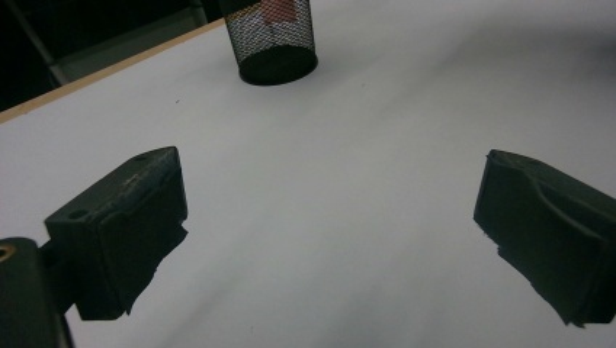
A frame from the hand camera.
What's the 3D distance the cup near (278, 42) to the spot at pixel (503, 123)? About 20.5 centimetres.
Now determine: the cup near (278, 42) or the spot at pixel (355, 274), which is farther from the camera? The cup near (278, 42).
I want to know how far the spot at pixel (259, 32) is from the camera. About 28.5 centimetres.
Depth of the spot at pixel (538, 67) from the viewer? About 27.0 centimetres.
